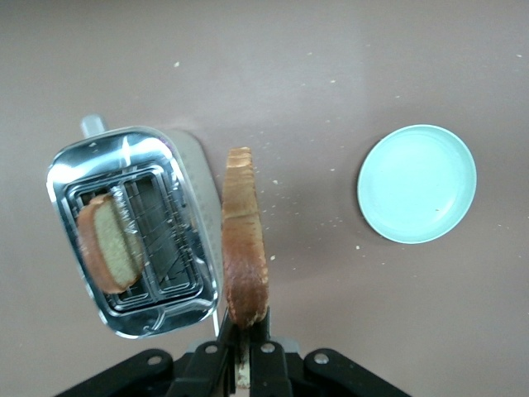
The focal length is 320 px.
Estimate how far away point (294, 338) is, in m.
0.60
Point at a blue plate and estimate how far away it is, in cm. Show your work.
Pixel: (417, 178)
Opposite edges: (362, 211), (471, 156)
Size in the image = √((471 - 362)² + (211 - 156)²) = 122 px
Real size ≈ 19.8 cm
Distance from the camera = focal length × real size / size in the image = 320 × 19.8 / 122 = 51.9 cm
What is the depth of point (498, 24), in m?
0.50
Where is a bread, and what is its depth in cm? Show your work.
Pixel: (243, 247)
Opposite edges: (222, 239), (262, 237)
Size in the image = √((262 - 222)² + (239 - 237)²) = 40 px
Real size ≈ 1.7 cm
Distance from the camera = focal length × real size / size in the image = 320 × 1.7 / 40 = 13.6 cm
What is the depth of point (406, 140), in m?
0.52
